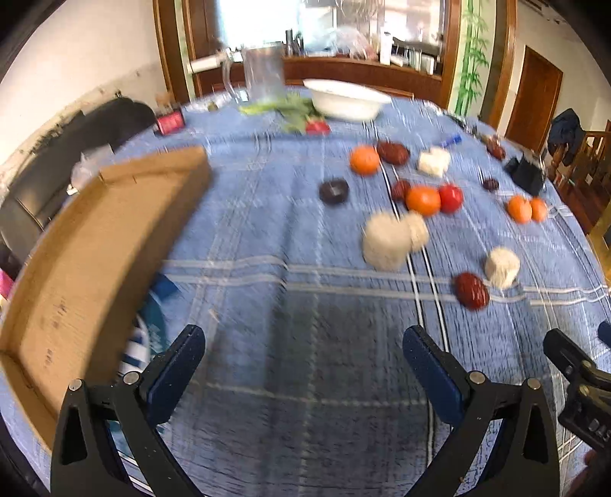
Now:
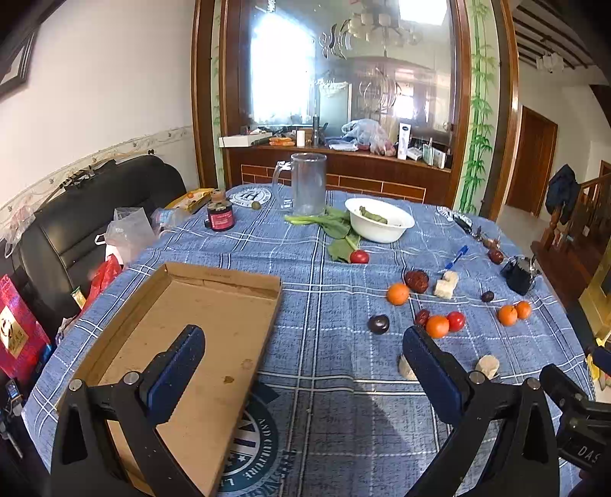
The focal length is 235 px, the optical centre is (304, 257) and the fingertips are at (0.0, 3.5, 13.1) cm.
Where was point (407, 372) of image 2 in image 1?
[377, 257]
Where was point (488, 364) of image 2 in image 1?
[505, 261]
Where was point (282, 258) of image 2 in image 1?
[222, 140]
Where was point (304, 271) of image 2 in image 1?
[248, 150]
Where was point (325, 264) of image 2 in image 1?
[273, 139]
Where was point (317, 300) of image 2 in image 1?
[256, 175]
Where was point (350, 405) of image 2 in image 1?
[277, 306]
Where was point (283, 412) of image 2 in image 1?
[179, 316]
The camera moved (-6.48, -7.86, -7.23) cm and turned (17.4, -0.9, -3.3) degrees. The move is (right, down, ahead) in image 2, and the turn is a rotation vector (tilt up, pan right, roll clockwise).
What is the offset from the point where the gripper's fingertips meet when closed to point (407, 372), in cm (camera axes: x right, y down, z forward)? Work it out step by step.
Same point in image 1: (377, 257)
Lens distortion: too large to triangulate
Estimated depth: about 21.8 cm
Right of the camera: about 11.3 cm
Down from the camera: about 12.6 cm
Offset = (right, down, depth) - fingertips = (11.3, 12.6, 21.8) - (0.0, 3.5, 13.1) = (11.3, 9.1, 8.7) cm
Would the fingertips close on that exact spot? no
